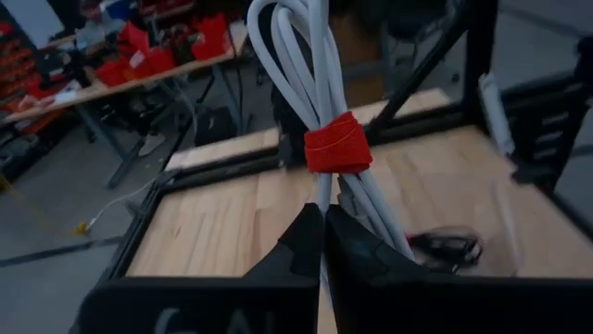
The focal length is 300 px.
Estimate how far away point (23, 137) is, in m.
3.40
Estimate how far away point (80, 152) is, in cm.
337.9
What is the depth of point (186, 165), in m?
0.80
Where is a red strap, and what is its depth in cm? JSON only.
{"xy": [336, 147], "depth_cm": 9.6}
